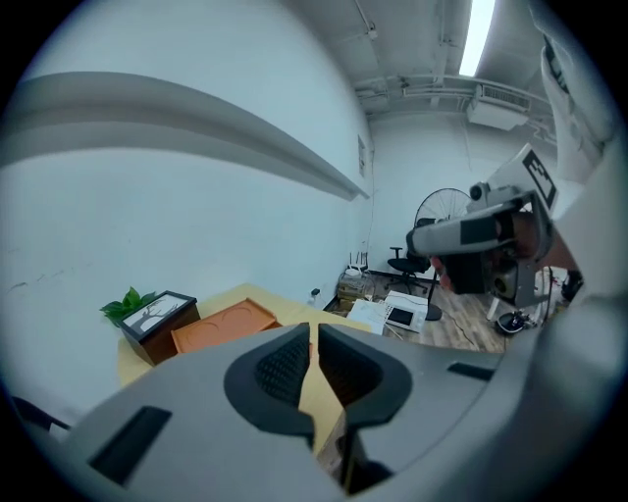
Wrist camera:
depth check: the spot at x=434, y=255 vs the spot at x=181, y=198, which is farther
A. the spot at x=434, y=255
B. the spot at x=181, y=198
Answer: B.
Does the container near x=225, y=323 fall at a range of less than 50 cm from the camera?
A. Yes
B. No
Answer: A.
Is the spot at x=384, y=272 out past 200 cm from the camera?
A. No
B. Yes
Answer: B.
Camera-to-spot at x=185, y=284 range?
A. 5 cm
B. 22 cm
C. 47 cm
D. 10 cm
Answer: C.
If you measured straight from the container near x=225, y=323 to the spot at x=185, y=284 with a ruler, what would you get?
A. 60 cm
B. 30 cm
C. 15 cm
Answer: B.
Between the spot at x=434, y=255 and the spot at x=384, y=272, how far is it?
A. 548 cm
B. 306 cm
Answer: B.
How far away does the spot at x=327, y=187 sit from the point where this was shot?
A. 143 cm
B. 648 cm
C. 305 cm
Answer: A.
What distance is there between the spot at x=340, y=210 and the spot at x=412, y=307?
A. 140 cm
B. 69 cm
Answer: A.
